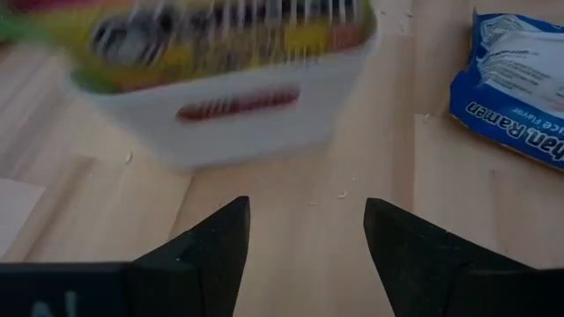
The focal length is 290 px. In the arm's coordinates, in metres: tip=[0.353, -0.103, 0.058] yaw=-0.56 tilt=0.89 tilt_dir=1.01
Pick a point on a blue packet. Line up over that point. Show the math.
Blue packet: pixel (516, 84)
Going straight down, the gripper lands at: (301, 250)
Offset right in the image ≈ 0.128 m
Offset up in the image ≈ 0.086 m
Image right, in the arm's axes = (cos(yaw), sin(yaw)) = (cos(-0.56), sin(-0.56)) = (0.847, -0.531)
Image up, in the arm's axes = (-sin(yaw), cos(yaw)) = (0.531, 0.847)
Move = offset right × image right + offset up × image up = 0.128 × (0.847, -0.531) + 0.086 × (0.531, 0.847) = (0.154, 0.005) m
Goal = tip + move = (0.353, -0.103) + (0.154, 0.005) = (0.507, -0.098) m
Distance to move = √(0.154² + 0.005²) = 0.154 m
Lined up already (within 0.02 m)? 0.154 ≥ 0.02, so no
